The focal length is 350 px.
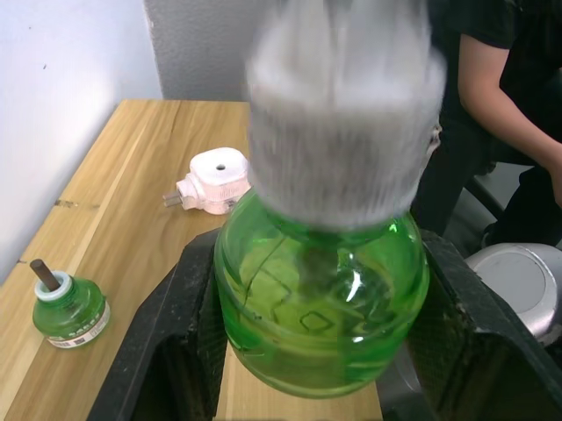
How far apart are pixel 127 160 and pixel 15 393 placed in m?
0.246

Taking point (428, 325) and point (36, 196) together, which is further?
point (36, 196)

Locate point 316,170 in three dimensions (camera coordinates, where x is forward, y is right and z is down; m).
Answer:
(0.052, 0.006, -0.005)

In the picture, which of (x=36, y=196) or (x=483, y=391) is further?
(x=36, y=196)

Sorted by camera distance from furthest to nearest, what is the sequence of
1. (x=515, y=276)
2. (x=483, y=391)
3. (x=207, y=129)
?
(x=207, y=129) > (x=515, y=276) > (x=483, y=391)

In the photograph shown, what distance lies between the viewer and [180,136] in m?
0.438

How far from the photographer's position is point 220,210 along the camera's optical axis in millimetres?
334

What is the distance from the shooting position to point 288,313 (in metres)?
0.063

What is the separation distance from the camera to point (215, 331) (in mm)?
68

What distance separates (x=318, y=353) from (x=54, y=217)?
349mm

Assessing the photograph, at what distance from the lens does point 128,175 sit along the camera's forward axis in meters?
0.379

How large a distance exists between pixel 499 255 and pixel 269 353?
296 millimetres

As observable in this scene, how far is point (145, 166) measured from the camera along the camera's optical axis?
392mm

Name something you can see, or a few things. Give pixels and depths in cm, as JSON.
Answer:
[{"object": "old bottle", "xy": [68, 309], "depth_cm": 22.8}, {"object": "heater", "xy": [216, 181], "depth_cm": 31.6}]

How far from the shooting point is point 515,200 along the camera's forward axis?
0.897 m

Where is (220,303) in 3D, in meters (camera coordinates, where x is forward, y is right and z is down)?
(0.071, -0.012, 0.020)

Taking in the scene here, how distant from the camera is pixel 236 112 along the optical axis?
0.483m
